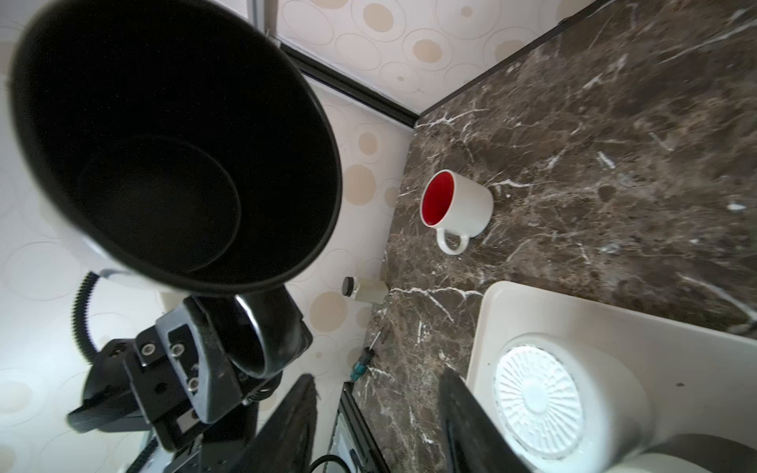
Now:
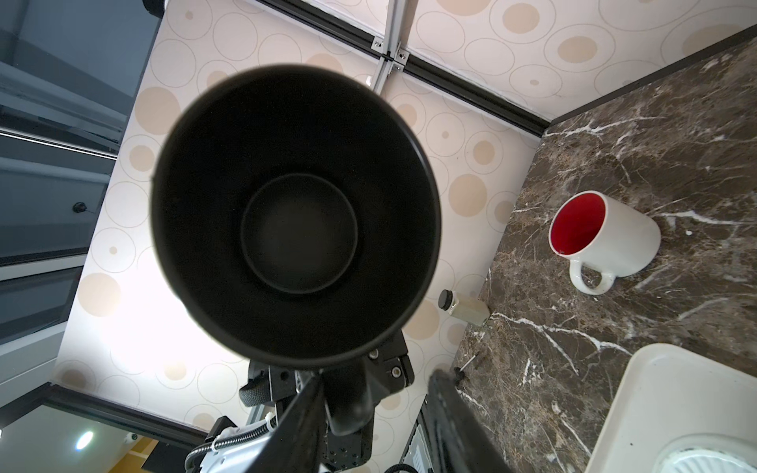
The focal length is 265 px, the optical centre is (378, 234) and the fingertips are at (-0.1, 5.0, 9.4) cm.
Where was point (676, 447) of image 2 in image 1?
[503, 352]
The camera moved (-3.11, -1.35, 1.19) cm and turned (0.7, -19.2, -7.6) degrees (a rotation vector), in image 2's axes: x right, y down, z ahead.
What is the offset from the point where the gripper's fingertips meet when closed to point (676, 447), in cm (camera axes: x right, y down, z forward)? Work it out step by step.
Match in image 1: (503, 352)
Lens distortion: small
Without the rotation = (503, 352) rotated by (-0.7, 19.2, 7.6) degrees = (615, 413)
Shift in x = 615 - 676 = -61 px
Pixels from centre = 615 - 378 = 237 px
Depth = (focal length * move right - pixels from centre * move ahead) / shift = (265 * (-3.11) - 237 * 1.19) / (-61) = (-824.15 - 282.03) / (-61) = -1106.18 / (-61) = 18.1 cm
Right of the camera ~ 20.5 cm
Down from the camera ~ 13.7 cm
Offset = (right, down, depth) - fingertips = (20.5, 13.7, 18.1) - (-0.1, 5.0, 9.4) = (20.6, 8.7, 8.7) cm
Between the fingers? no
